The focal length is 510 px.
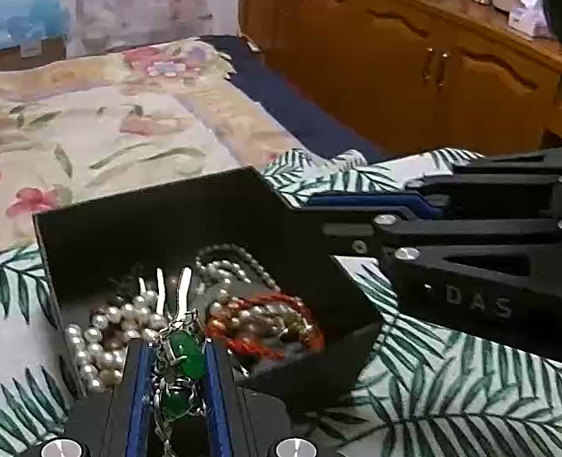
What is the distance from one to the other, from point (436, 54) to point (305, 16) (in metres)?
0.651

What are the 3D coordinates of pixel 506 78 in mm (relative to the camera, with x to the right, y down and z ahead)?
(619, -390, 1233)

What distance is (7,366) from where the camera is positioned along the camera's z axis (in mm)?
227

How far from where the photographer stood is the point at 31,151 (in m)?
0.925

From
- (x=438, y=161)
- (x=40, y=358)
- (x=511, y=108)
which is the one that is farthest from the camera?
(x=511, y=108)

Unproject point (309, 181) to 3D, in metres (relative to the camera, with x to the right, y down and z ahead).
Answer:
(0.023, -0.035, 0.390)

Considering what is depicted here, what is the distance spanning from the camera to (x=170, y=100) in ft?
3.809

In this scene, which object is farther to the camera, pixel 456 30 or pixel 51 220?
pixel 456 30

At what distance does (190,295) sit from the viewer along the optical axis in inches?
10.09

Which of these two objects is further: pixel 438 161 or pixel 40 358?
pixel 438 161

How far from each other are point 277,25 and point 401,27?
0.688 meters

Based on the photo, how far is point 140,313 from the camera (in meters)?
0.236

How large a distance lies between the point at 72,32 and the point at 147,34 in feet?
1.060

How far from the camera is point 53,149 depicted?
0.941m

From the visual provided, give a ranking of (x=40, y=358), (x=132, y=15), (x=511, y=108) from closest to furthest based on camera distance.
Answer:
(x=40, y=358) < (x=511, y=108) < (x=132, y=15)

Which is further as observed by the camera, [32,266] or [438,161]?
[438,161]

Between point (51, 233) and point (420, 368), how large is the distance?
8.32 inches

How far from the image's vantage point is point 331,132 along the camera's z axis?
1.117m

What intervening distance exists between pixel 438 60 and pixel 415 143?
0.290 meters

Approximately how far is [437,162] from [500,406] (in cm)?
24.9

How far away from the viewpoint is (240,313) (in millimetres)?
252

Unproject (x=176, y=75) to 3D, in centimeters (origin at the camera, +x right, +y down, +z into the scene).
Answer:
(-26.7, -40.6, 128.7)

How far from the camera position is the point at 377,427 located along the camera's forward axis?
237 mm
